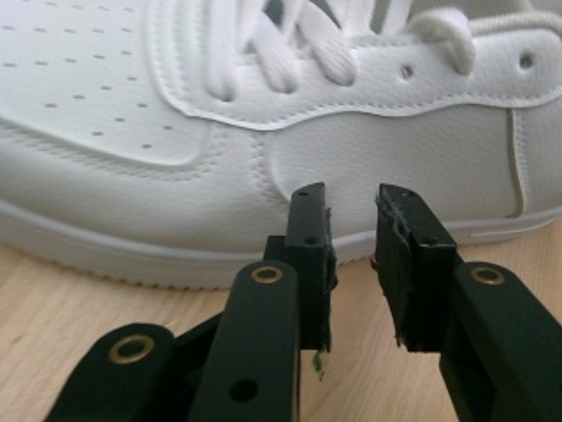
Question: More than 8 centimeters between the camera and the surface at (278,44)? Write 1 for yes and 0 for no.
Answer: 1

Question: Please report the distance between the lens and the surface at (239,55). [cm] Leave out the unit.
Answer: 10.7

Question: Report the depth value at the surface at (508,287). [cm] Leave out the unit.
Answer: 6.6

